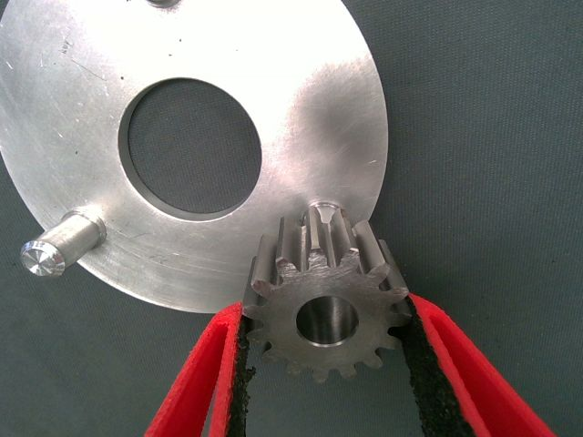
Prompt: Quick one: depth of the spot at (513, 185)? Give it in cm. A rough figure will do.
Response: Around 13 cm

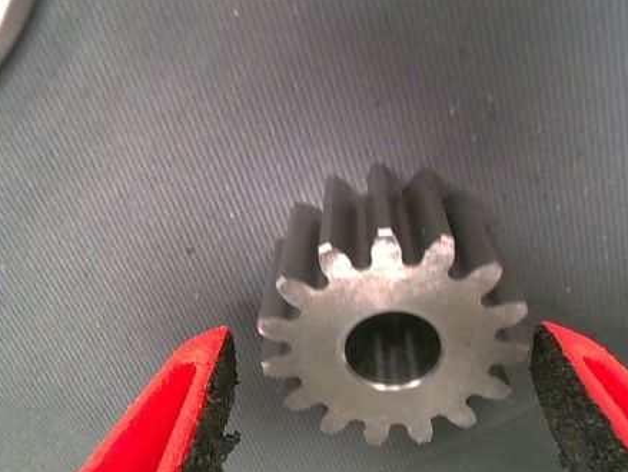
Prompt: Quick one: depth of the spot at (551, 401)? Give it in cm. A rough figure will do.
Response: Around 9 cm

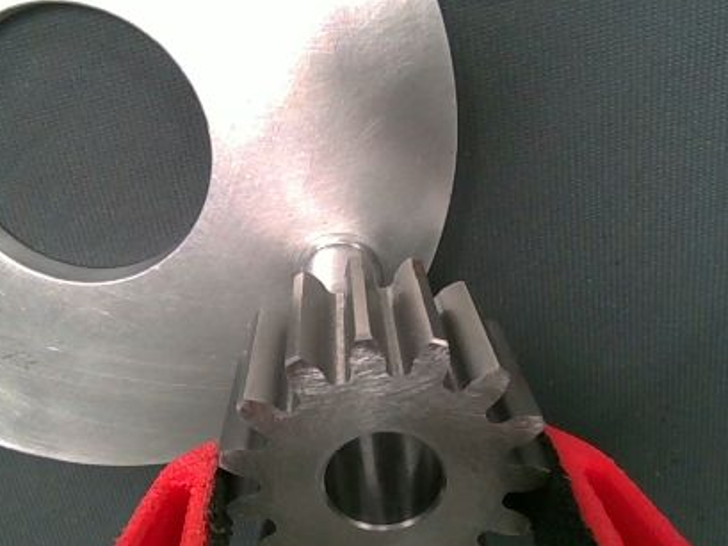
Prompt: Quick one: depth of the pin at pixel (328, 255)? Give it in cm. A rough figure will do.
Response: Around 13 cm

